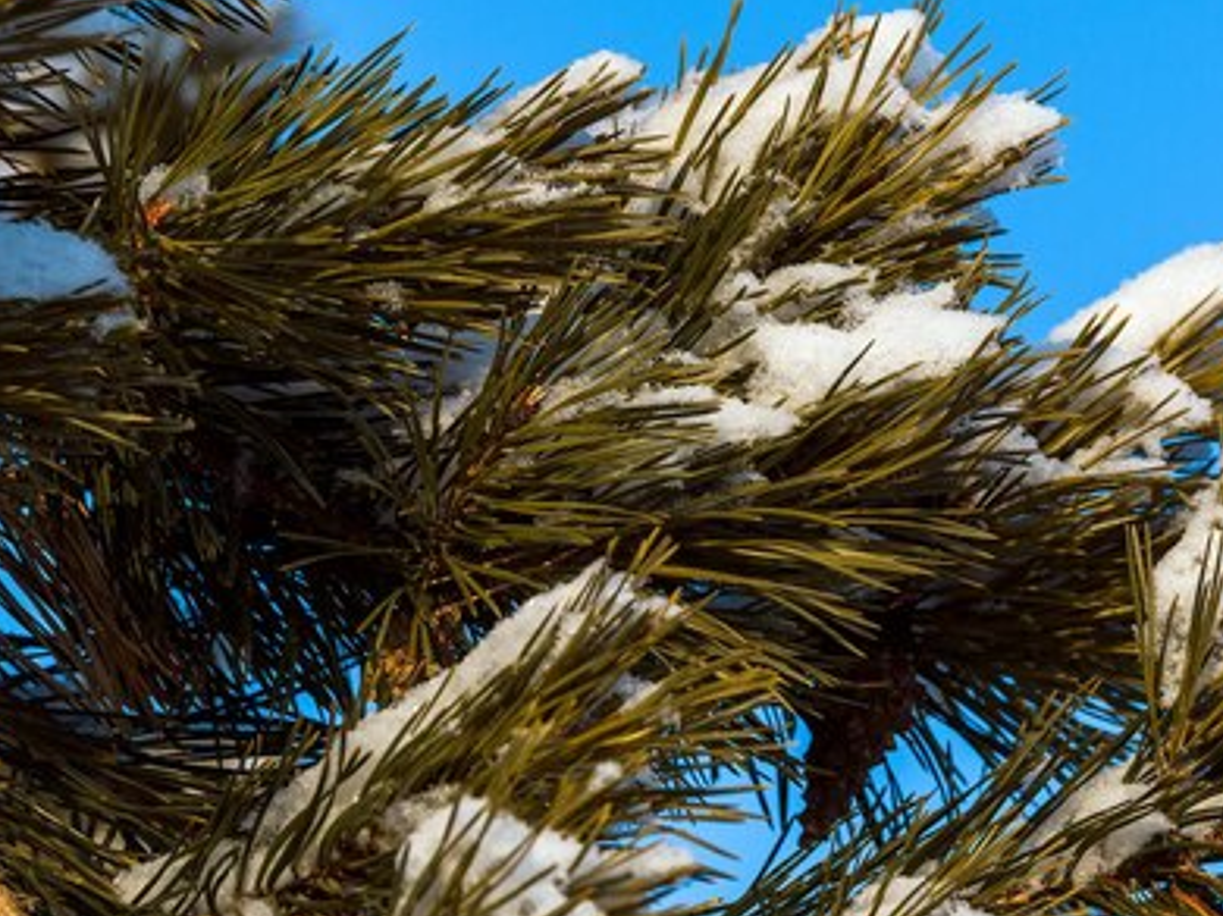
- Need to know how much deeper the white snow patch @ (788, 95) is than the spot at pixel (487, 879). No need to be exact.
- 0.24 metres
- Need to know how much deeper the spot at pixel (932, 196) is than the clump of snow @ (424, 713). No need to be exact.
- 0.18 metres
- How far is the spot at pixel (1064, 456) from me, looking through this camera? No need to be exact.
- 0.89 metres
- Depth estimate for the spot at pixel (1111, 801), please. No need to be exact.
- 0.82 metres
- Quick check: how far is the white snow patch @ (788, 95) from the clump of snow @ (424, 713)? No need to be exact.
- 0.25 metres
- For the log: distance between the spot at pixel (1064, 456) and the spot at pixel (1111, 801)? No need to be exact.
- 0.11 metres
